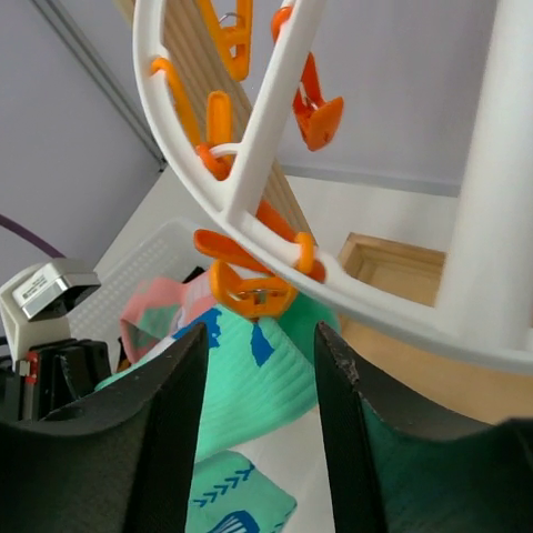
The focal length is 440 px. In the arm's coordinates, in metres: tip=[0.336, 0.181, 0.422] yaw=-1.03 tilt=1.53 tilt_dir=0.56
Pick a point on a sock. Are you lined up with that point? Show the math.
Sock: at (234, 499)
Where the gripper would land if it went straight down: (294, 374)
Gap right in the picture ≈ -0.098 m
Gap up in the picture ≈ -0.015 m
Picture right, in the arm's axes = (cos(yaw), sin(yaw)) = (cos(-1.03), sin(-1.03)) = (0.515, -0.857)
Picture up, in the arm's axes = (-sin(yaw), cos(yaw)) = (0.857, 0.515)
Move = gap right · picture right + gap up · picture up = -0.098 · (0.515, -0.857) + (-0.015) · (0.857, 0.515) = (-0.063, 0.076) m
New position = tip + move = (0.336, 0.181) + (-0.063, 0.076) = (0.273, 0.257) m
Distance to move = √((-0.063)² + 0.076²) = 0.099 m
Lined up (within 0.02 m)? 0.099 ≥ 0.02, so no
